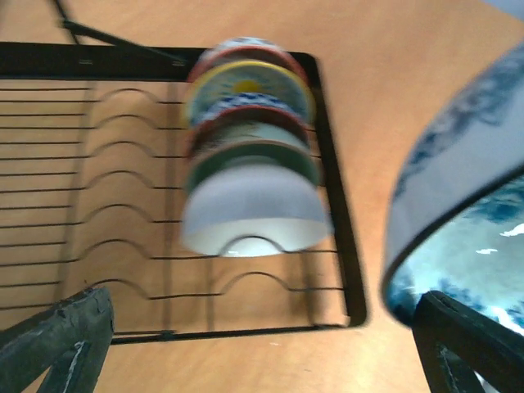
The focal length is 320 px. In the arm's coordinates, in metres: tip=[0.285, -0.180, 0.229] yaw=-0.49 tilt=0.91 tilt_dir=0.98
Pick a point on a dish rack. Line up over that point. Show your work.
Dish rack: at (93, 165)
Going straight down, the gripper lands at: (232, 332)
Gap right in the picture ≈ -0.154 m
Gap up in the picture ≈ 0.161 m
Picture right, in the arm's axes = (cos(yaw), sin(yaw)) = (cos(-0.49), sin(-0.49)) = (0.882, -0.471)
Picture up, in the arm's axes = (-sin(yaw), cos(yaw)) = (0.471, 0.882)
Move = gap right · picture right + gap up · picture up = -0.154 · (0.882, -0.471) + 0.161 · (0.471, 0.882) = (-0.060, 0.215) m
New position = tip + move = (0.285, -0.180) + (-0.060, 0.215) = (0.225, 0.035) m
Distance to move = √((-0.060)² + 0.215²) = 0.223 m
Lined up before the move (within 0.02 m)? 0.223 ≥ 0.02, so no
